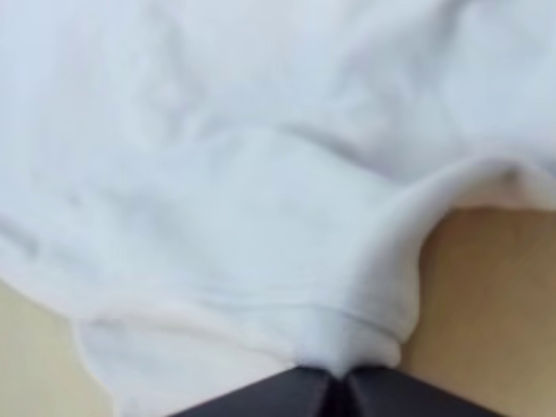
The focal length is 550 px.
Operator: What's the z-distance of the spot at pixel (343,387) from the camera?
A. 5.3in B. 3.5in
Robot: B.
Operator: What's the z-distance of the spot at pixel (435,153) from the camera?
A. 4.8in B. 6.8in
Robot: B.
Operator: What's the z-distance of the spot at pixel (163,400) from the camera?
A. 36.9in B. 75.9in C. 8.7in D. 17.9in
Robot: C.
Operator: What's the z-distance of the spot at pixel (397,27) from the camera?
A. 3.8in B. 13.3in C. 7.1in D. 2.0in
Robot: C.
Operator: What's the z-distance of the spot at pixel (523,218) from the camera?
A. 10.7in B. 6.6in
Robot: B.
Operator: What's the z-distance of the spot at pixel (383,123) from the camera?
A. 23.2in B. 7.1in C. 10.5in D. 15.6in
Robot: B.
